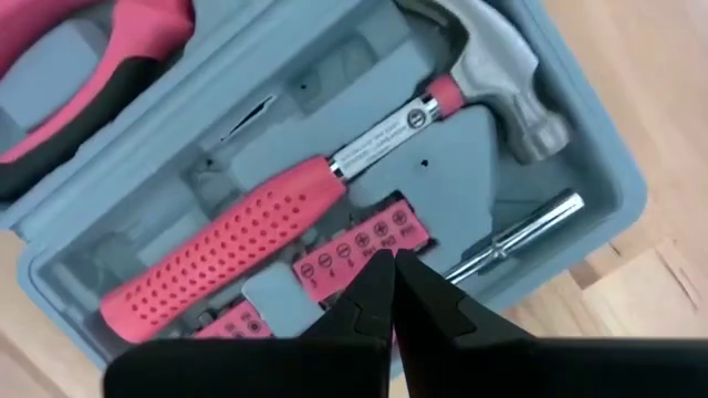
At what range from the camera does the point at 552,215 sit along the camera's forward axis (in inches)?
5.10

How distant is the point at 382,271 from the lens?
8.7cm

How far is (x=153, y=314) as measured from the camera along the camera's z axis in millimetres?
129

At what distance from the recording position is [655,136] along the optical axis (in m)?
0.137

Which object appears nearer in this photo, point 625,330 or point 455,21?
point 455,21

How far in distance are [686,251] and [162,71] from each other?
0.695ft

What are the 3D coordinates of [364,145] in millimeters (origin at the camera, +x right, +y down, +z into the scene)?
(3, -18, 119)

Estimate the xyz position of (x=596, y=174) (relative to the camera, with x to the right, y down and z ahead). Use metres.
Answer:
(0.085, -0.009, 0.125)

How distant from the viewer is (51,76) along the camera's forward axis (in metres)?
0.120

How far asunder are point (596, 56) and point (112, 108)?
175mm

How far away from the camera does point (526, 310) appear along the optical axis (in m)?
0.152

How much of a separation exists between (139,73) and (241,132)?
0.038 meters

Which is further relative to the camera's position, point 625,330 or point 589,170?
point 625,330

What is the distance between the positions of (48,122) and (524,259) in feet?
0.575

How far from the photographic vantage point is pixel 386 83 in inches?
4.63

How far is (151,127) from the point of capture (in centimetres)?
11.8
